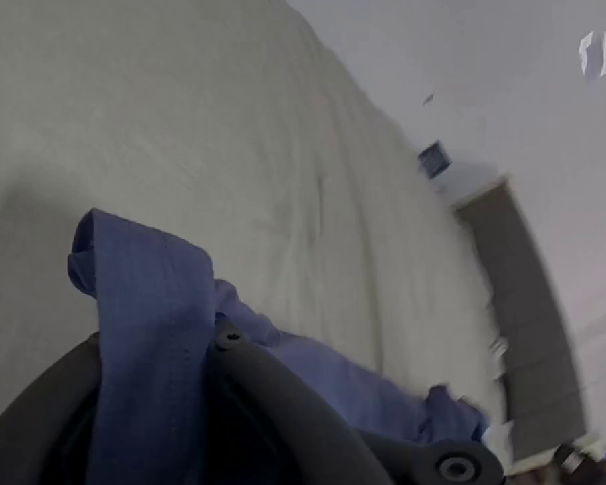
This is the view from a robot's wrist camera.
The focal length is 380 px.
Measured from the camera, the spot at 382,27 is 112.1 centimeters away.
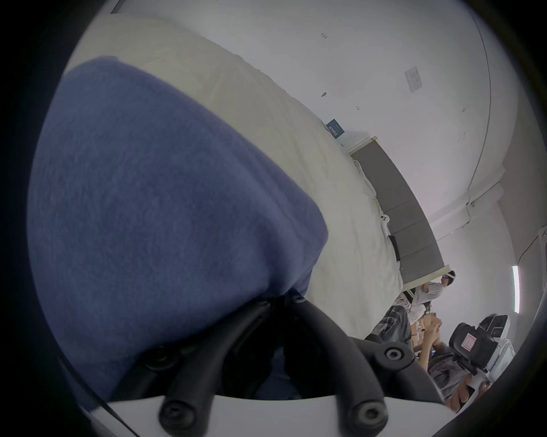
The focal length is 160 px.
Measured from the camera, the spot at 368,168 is 110.7 centimeters away.
